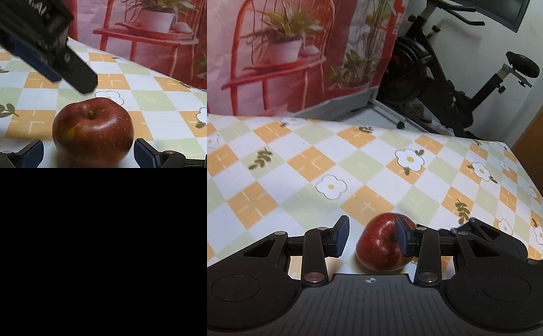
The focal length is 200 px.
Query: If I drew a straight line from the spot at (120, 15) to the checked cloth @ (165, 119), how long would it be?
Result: 58.5 centimeters
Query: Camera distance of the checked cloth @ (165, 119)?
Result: 24.6 centimeters
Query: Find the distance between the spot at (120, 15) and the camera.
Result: 74.1 centimeters
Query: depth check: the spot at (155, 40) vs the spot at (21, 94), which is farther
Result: the spot at (155, 40)
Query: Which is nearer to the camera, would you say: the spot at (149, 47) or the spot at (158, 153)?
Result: the spot at (158, 153)
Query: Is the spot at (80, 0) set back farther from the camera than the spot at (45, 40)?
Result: yes
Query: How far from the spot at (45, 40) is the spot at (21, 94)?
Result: 21.3 centimeters
